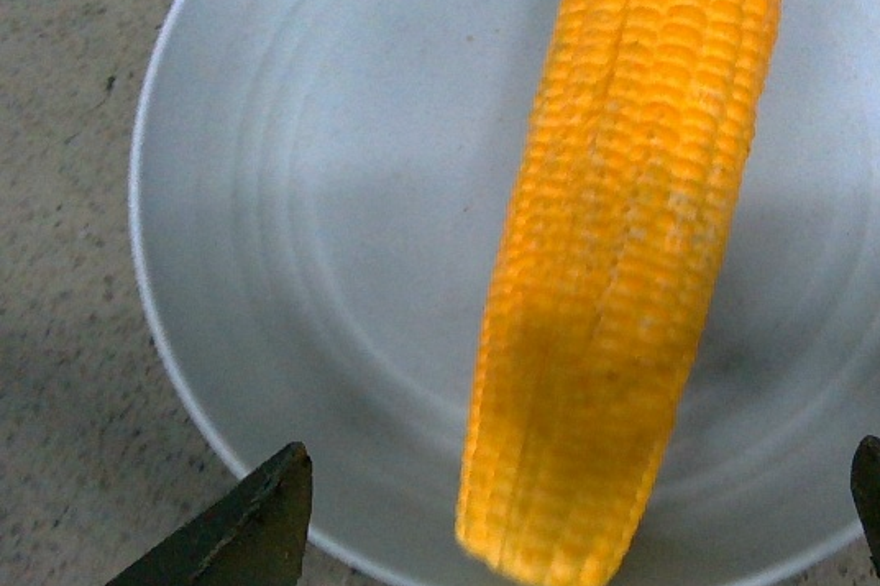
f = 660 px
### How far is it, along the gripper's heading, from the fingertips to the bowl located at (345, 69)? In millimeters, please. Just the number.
120

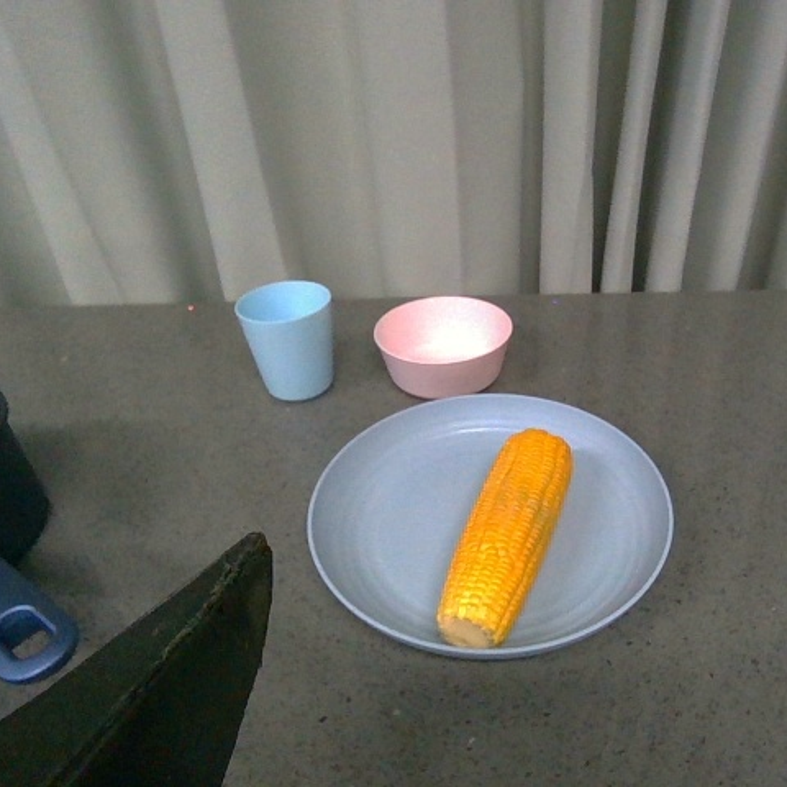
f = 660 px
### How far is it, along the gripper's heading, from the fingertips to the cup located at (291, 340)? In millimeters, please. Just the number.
385

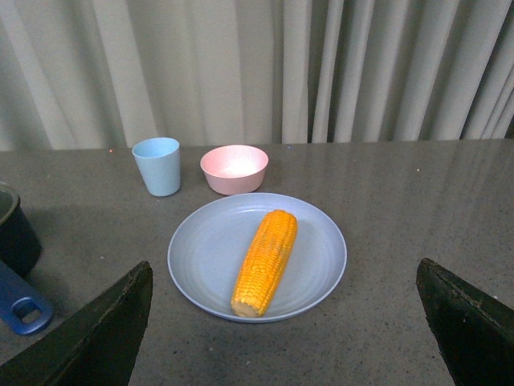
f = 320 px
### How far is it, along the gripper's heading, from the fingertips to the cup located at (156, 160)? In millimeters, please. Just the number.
382

